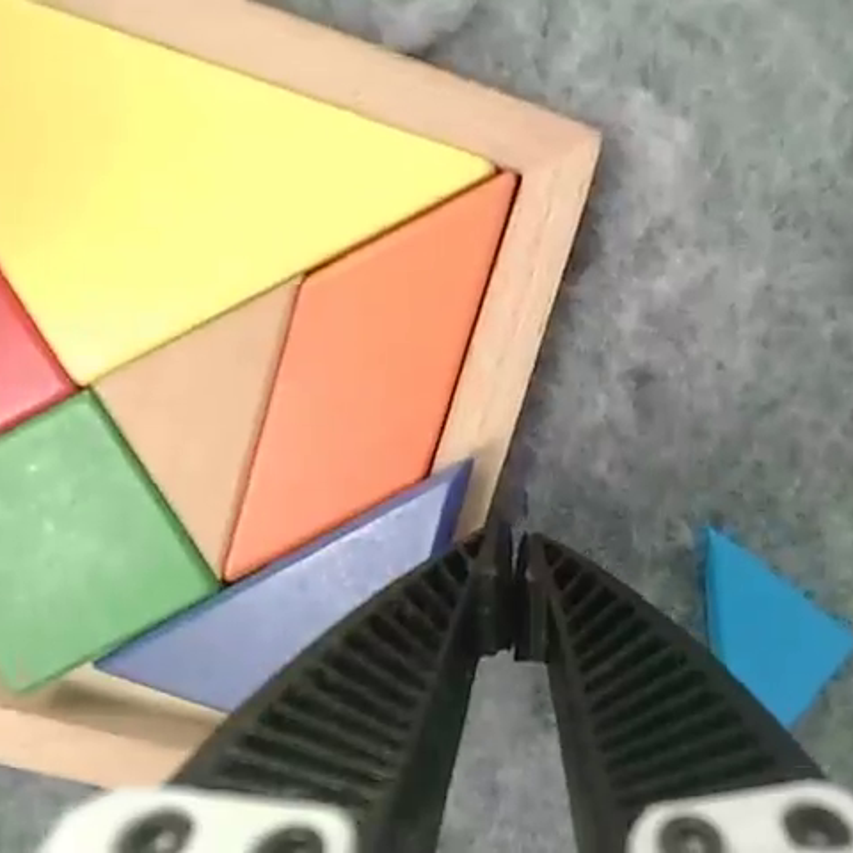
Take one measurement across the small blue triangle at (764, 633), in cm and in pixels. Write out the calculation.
Physical span ≈ 2.8 cm
Edge pixels: (704, 584), (827, 684)
Span in the image = √((827 - 704)² + (684 - 584)²) = 159 px
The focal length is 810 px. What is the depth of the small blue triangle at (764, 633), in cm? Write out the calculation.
Distance from the camera = focal length × physical span / span in the image = 810 × 2.8 / 159 = 14.3 cm
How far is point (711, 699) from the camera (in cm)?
9.1
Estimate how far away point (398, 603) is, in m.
0.11
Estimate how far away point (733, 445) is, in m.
0.14
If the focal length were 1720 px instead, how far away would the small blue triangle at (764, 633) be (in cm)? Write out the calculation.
Distance from the camera = focal length × physical span / span in the image = 1720 × 2.8 / 159 = 30.3 cm
